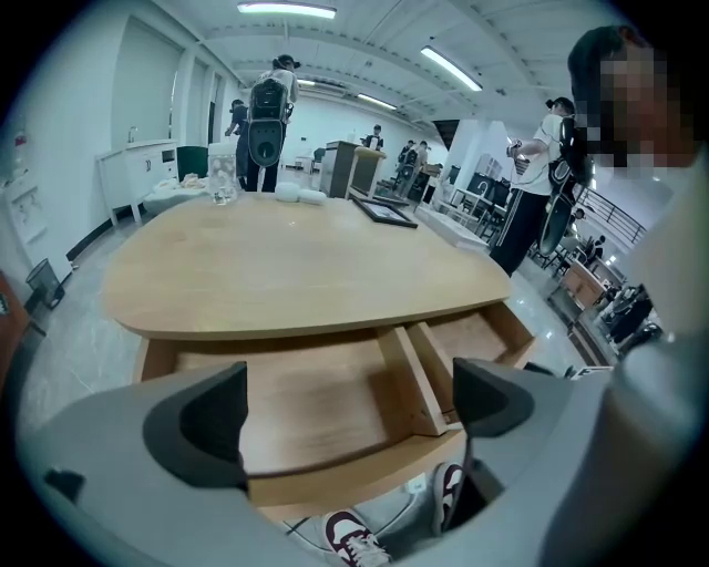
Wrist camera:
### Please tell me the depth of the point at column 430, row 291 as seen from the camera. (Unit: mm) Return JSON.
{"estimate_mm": 240}

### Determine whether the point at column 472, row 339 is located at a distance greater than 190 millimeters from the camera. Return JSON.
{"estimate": true}

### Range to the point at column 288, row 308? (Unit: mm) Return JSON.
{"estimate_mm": 159}

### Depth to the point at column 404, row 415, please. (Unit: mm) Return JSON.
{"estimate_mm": 194}

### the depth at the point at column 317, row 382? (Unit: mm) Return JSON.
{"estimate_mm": 205}

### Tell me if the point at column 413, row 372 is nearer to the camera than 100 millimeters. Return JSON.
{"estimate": false}

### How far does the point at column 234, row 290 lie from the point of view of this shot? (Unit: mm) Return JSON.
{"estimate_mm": 157}

